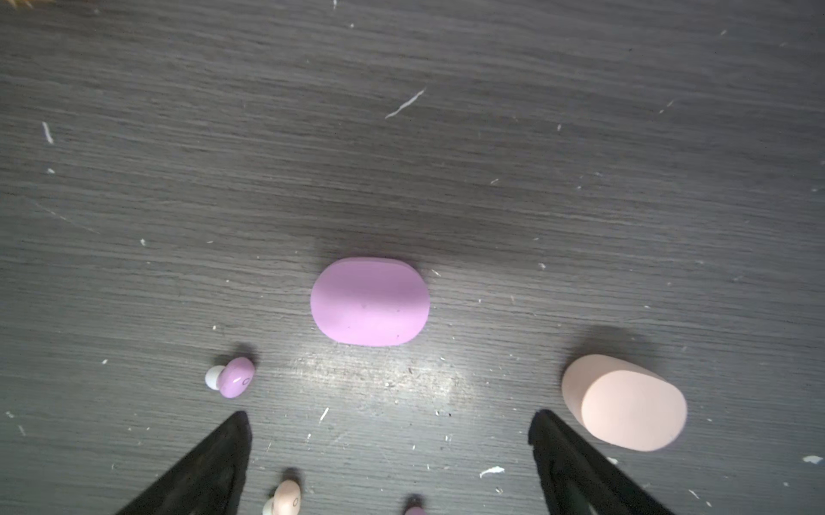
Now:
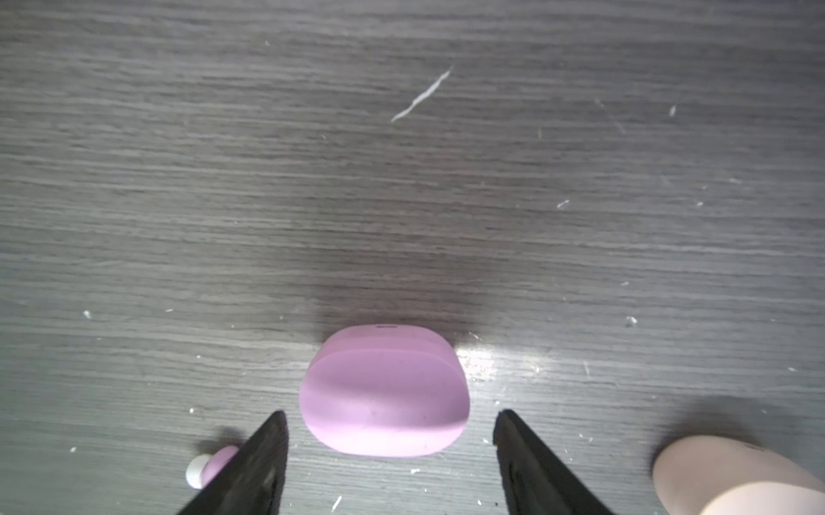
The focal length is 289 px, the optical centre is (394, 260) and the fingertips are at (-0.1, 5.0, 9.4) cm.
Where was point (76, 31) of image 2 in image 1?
[177, 40]
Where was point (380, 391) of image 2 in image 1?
[369, 291]
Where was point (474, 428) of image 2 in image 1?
[433, 348]
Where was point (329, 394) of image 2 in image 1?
[333, 293]
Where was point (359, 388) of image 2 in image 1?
[354, 289]
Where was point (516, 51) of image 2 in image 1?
[465, 83]
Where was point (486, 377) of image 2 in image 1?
[444, 305]
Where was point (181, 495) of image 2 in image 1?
[193, 406]
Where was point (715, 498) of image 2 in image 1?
[591, 384]
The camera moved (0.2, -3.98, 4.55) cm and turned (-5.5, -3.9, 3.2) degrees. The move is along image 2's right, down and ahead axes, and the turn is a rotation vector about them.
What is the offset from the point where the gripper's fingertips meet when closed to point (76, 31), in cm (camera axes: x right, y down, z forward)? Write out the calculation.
Match in image 1: (177, 40)
Lens distortion: small
Corrected for the turn = (177, 40) rotated by (5.5, 3.9, -3.2) degrees = (178, 18)
Disparity in x = 178 - 76 = 102 px
Pixels from centre = 178 - 394 = -216 px
Depth = (focal length · move right - pixels from centre · move ahead) / disparity = (289 · 0.2 - (-216) · 4.55) / 102 = (57.8 - (-982.8)) / 102 = 1040.6 / 102 = 10.2 cm
Right of the camera ≈ -11.2 cm
Down from the camera ≈ -7.7 cm
Offset = (right, down, depth) - fingertips = (-11.2, -7.7, 10.2) - (-0.1, 5.0, 9.4) = (-11.1, -12.7, 0.8) cm
Between the fingers? no
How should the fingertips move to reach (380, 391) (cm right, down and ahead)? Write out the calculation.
Match in image 1: (369, 291)
Lens distortion: small
Corrected for the turn = (369, 291) rotated by (5.5, 3.9, -3.2) degrees = (390, 264)
Disparity in y = 264 - 391 = -127 px
Pixels from centre = 264 - 260 = 4 px
Depth = (focal length · move down - pixels from centre · move ahead) / disparity = (289 · (-3.98) - 4 · 4.55) / (-127) = (-1150.22 - 18.2) / (-127) = -1168.42 / (-127) = 9.2 cm
Right of the camera ≈ -0.5 cm
Down from the camera ≈ 3.9 cm
Offset = (right, down, depth) - fingertips = (-0.5, 3.9, 9.2) - (-0.1, 5.0, 9.4) = (-0.4, -1.1, -0.2) cm
Between the fingers? maybe
